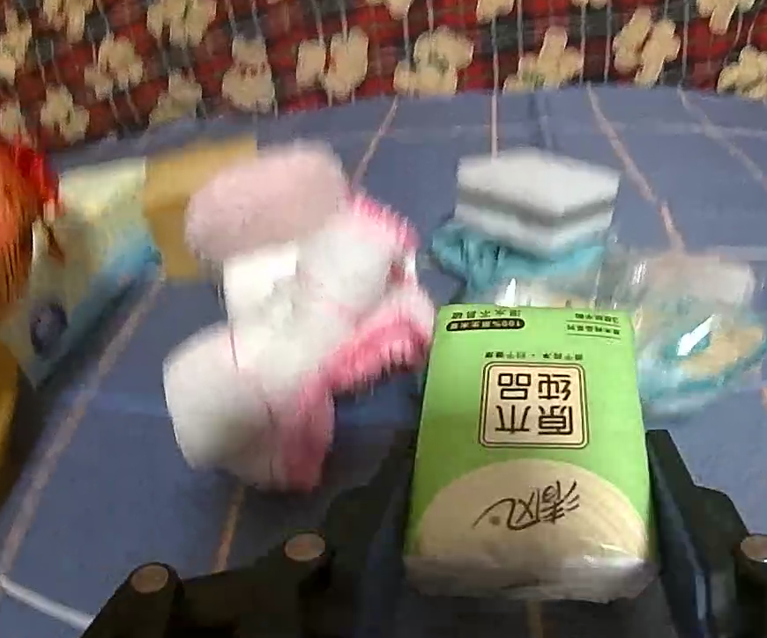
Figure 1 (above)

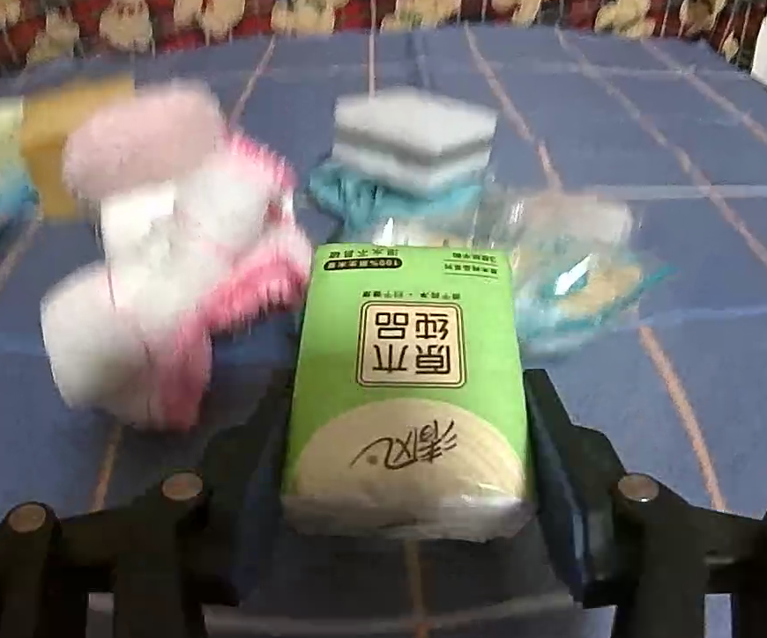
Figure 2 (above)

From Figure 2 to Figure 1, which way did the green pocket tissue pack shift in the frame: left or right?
right

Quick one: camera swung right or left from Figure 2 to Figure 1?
left

